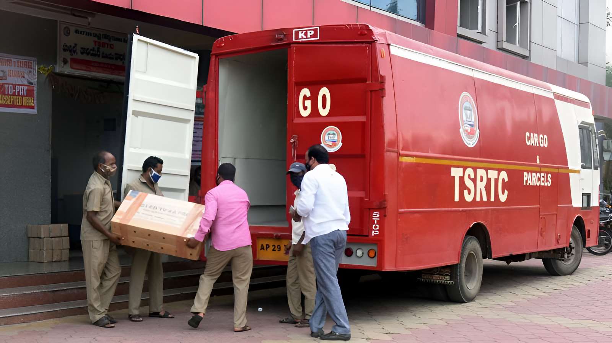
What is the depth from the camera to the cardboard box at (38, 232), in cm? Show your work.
Edges: (27, 231), (49, 231)
Actual span across the view ~ 30.2 cm
Apparent span = 49 - 27 = 22 px
Focal length ~ 670 px
Distance from the camera = focal length * actual span / apparent span = 670 * 30.2 / 22 = 919.7 cm
